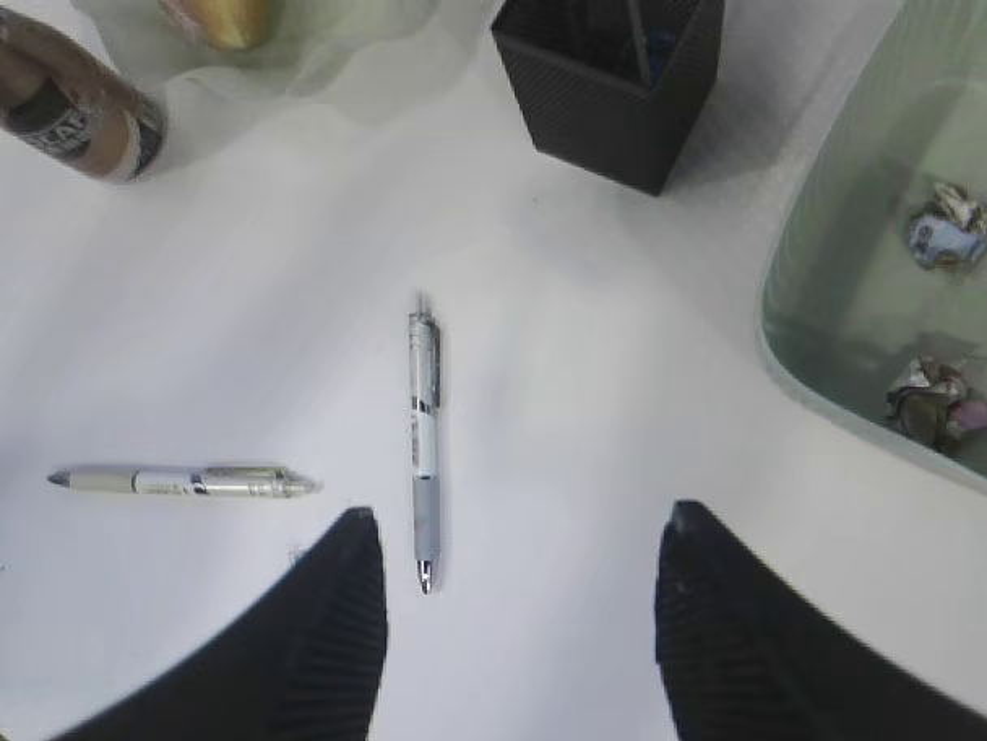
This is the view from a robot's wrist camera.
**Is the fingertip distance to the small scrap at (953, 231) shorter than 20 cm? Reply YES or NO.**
NO.

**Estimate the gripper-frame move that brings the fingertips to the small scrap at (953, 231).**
Right by 20.2 cm / down by 2.4 cm / forward by 24.8 cm.

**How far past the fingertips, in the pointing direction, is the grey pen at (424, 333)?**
27.6 cm.

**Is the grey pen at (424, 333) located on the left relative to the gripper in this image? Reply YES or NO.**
YES.

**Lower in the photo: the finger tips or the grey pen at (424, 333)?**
The finger tips.

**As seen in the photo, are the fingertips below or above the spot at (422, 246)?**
Below.

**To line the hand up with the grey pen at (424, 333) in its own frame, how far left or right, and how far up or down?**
Left by 4.1 cm / down by 8.3 cm.

